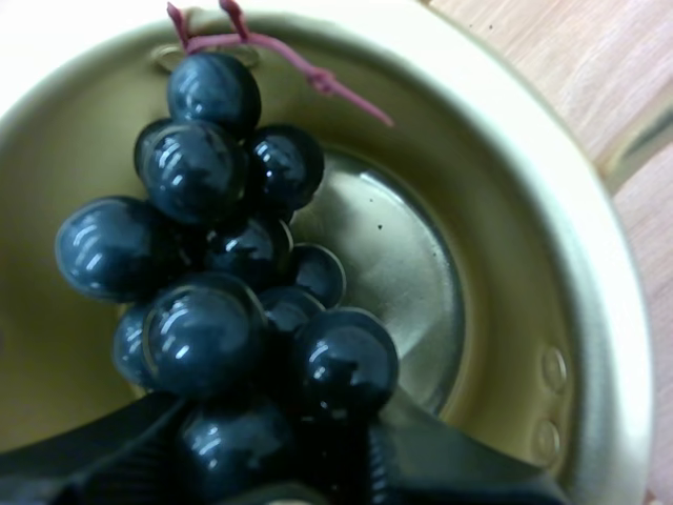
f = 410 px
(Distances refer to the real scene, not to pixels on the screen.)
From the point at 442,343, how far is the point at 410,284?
roughly 2.3 cm

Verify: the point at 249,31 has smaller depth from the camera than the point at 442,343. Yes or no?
yes

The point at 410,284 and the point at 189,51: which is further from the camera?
the point at 410,284

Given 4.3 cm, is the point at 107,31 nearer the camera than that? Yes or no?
no

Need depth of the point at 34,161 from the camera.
roughly 10.0 cm

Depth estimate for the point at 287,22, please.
roughly 8.3 cm

